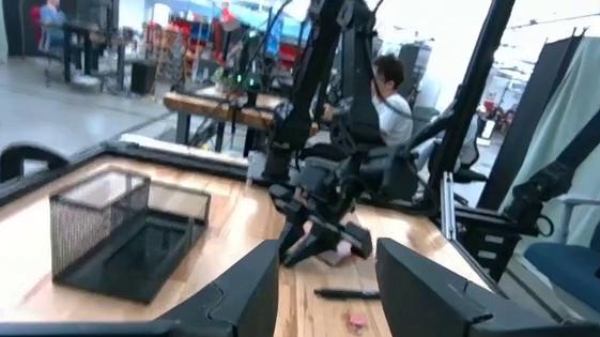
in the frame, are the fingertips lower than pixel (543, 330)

no

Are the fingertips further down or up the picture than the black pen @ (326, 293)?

up

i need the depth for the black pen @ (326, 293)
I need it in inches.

17.3 inches

